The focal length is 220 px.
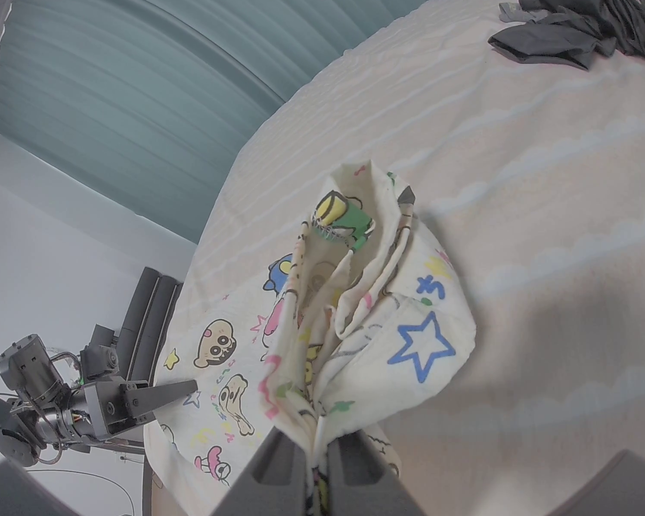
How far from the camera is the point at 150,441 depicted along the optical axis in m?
0.320

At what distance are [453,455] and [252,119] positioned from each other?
1621 mm

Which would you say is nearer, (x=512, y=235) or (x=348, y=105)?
(x=512, y=235)

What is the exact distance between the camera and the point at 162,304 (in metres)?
1.644

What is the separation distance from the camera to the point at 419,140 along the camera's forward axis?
220 millimetres

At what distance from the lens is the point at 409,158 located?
217 millimetres

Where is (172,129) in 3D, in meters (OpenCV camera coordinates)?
(-1.011, -0.919, 1.252)

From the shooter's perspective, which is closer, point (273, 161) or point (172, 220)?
point (273, 161)

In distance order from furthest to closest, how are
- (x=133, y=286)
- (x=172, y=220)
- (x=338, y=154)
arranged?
1. (x=172, y=220)
2. (x=133, y=286)
3. (x=338, y=154)

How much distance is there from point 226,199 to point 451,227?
30.64 inches

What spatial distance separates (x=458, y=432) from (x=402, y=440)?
0.104 feet

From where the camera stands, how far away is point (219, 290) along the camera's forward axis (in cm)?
39.7

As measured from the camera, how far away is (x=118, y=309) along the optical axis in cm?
142.4

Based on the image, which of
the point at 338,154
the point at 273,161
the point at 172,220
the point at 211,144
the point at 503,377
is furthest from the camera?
the point at 172,220

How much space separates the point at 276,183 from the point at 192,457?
0.461 metres

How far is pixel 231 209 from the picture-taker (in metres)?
0.629

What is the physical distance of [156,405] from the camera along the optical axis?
0.144m

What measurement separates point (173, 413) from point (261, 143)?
3.044 ft

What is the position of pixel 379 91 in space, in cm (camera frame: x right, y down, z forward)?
(10.4, -29.7, 34.8)

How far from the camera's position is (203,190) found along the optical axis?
5.558 feet

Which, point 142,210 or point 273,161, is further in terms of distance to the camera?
point 142,210

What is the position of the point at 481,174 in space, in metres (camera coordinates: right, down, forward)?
(0.125, -0.068, 0.152)

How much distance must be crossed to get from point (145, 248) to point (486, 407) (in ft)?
7.803
